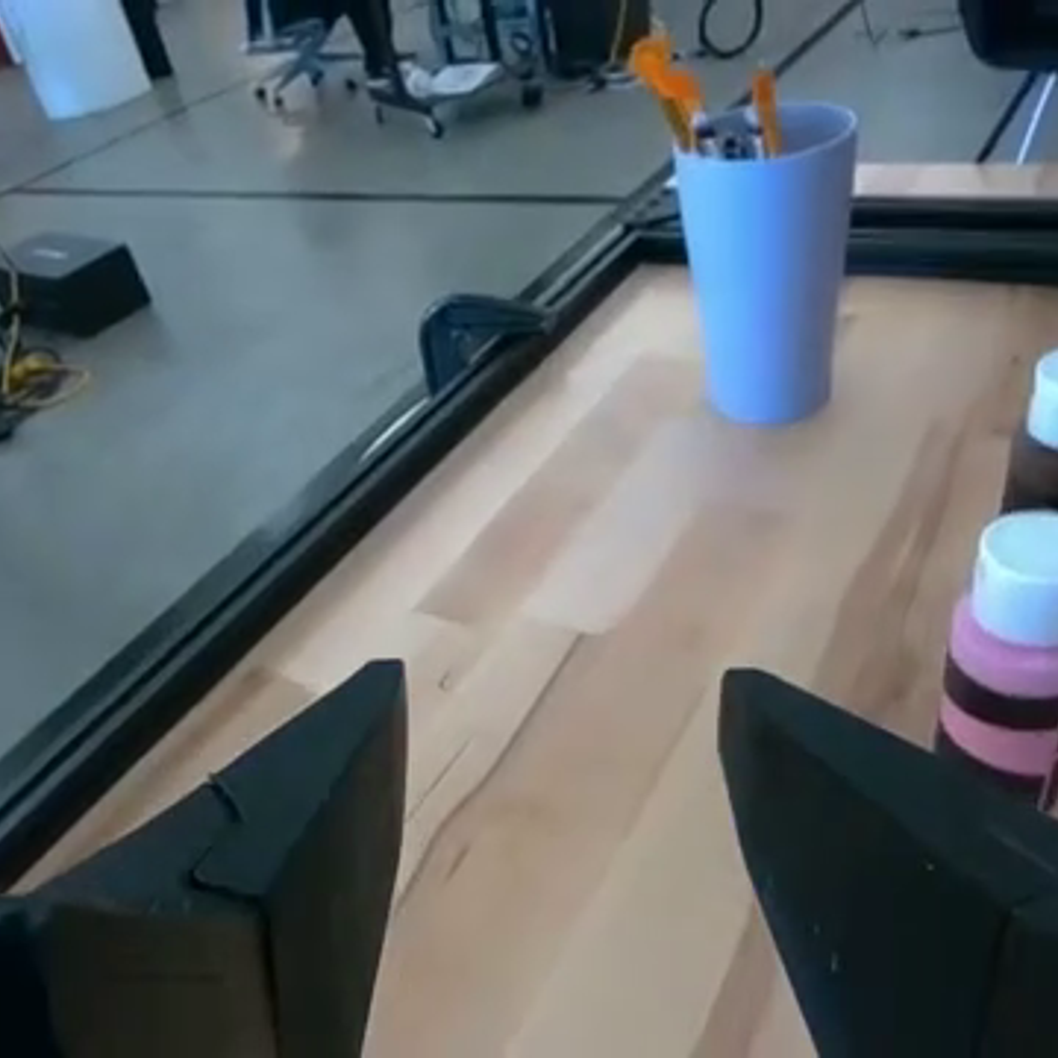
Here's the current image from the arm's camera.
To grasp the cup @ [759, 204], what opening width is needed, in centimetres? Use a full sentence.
For the cup @ [759, 204], the width is 6.7 centimetres.
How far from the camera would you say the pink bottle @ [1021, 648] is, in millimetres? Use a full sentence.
The camera is separated from the pink bottle @ [1021, 648] by 229 millimetres.
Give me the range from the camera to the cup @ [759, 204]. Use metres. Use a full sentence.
Looking through the camera, the cup @ [759, 204] is about 0.390 metres away.
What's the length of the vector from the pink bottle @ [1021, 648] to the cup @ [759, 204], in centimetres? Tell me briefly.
Straight-line distance, the pink bottle @ [1021, 648] to the cup @ [759, 204]: 23.0 centimetres.
